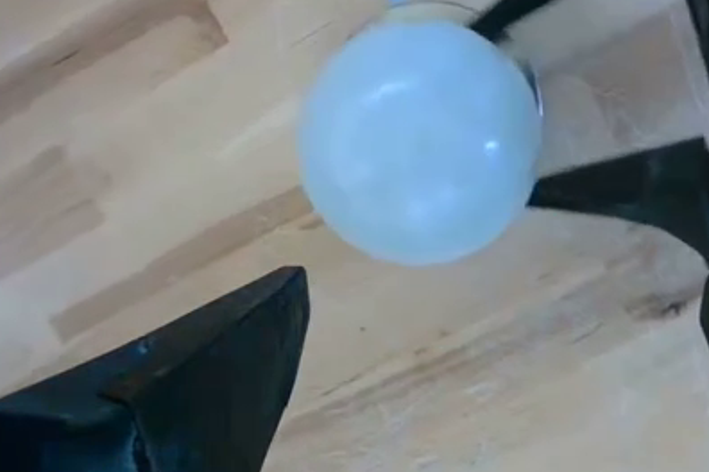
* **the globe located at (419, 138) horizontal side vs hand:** left
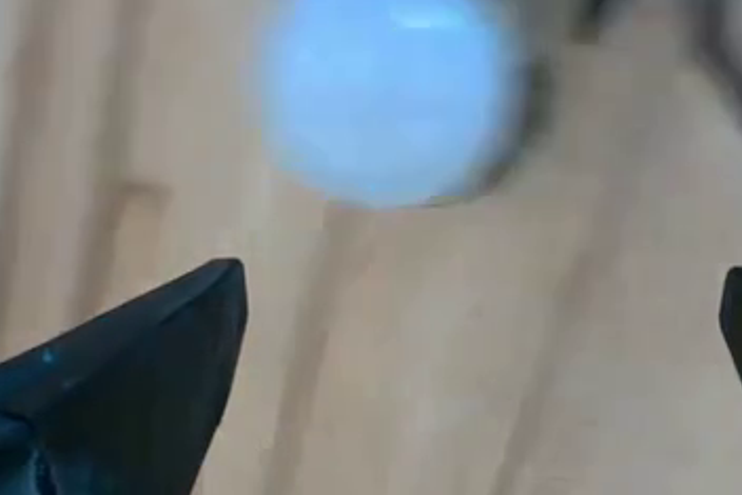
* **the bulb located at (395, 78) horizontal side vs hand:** left
